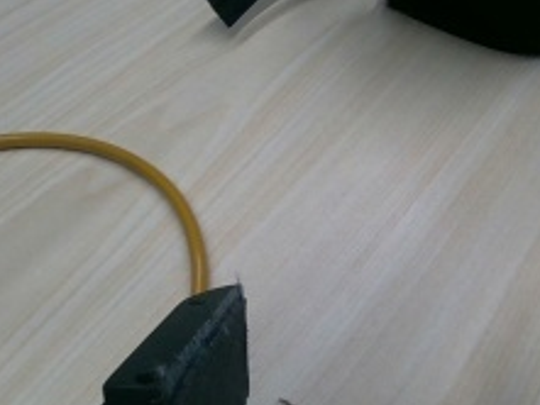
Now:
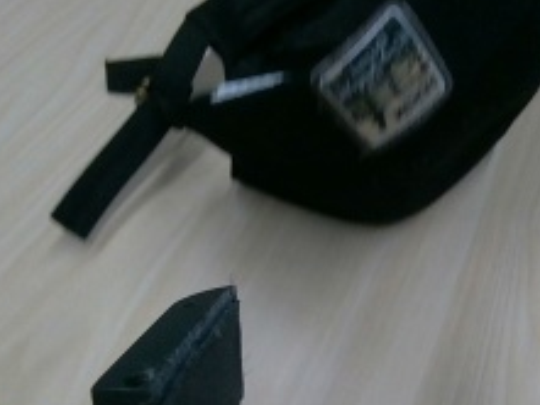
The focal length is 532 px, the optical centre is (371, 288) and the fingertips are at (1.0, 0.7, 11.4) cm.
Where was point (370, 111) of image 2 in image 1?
out of view
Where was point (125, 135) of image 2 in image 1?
out of view
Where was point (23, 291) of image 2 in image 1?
[164, 67]
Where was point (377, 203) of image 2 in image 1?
out of view
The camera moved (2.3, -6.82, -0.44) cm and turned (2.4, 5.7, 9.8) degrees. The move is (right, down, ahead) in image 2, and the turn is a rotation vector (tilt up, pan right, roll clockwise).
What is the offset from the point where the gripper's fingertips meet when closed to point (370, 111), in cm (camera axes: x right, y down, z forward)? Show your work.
Same point in image 1: out of view, so can't triangulate
Estimated depth ≈ 15.3 cm
Right of the camera = (x - centre x) × depth / focal length = (370 - 371) × 15.3 / 532 = 0.0 cm
Down from the camera = (y - centre y) × depth / focal length = (111 - 288) × 15.3 / 532 = -5.1 cm
From the fingertips = (right, down, depth) - fingertips = (0.0, -5.1, 15.3) - (1.0, 0.7, 11.4) = (-1.0, -5.8, 3.9) cm
Between the fingers? no
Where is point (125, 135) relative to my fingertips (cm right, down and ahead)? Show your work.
Same point in image 1: out of view, so can't triangulate
Estimated depth ≈ 23.6 cm
Right of the camera = (x - centre x) × depth / focal length = (125 - 371) × 23.6 / 532 = -10.9 cm
Down from the camera = (y - centre y) × depth / focal length = (135 - 288) × 23.6 / 532 = -6.8 cm
From the fingertips = (right, down, depth) - fingertips = (-10.9, -6.8, 23.6) - (1.0, 0.7, 11.4) = (-11.9, -7.5, 12.2) cm
Between the fingers? no
